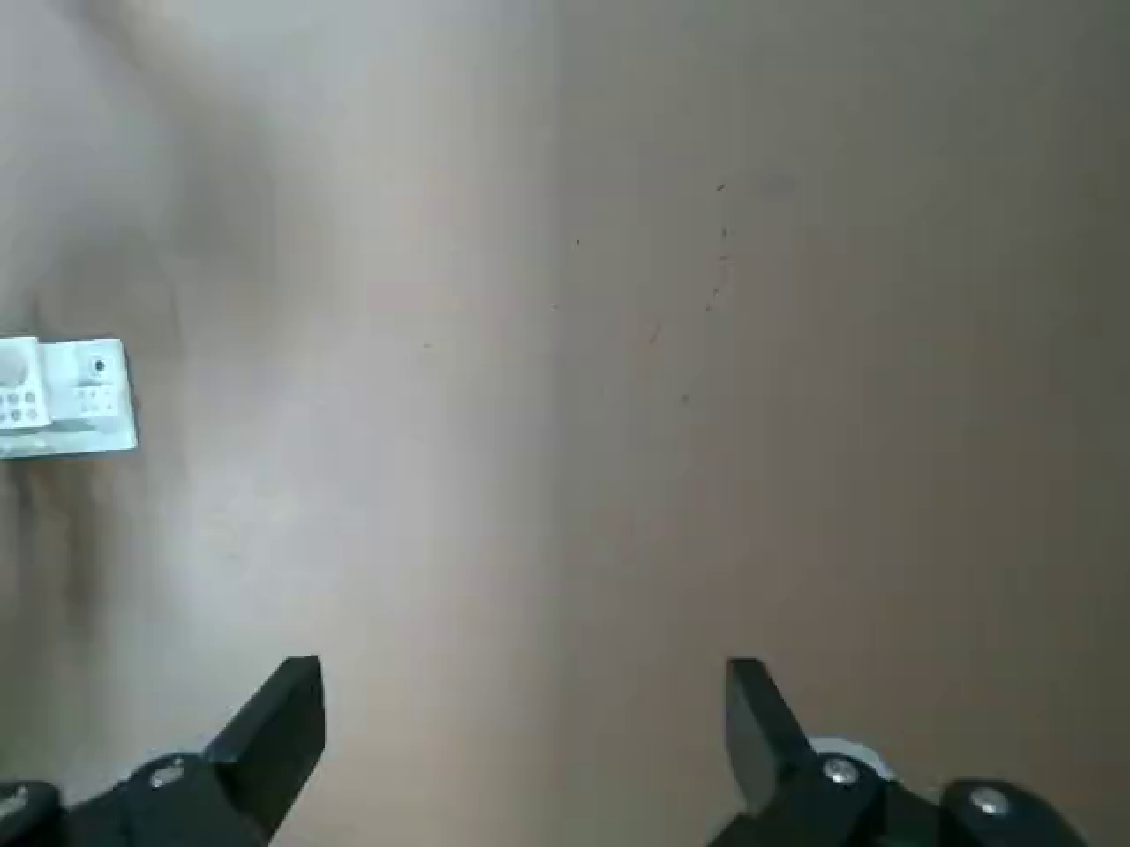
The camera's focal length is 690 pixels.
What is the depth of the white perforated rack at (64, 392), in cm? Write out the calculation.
Actual size ≈ 9.9 cm
Opposite edges: (68, 343), (68, 452)
Size in the image = 452 - 343 = 109 px
Depth = focal length * actual size / size in the image = 690 * 9.9 / 109 = 62.7 cm
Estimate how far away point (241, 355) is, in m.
0.607
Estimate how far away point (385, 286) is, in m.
0.591
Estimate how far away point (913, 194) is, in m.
0.552
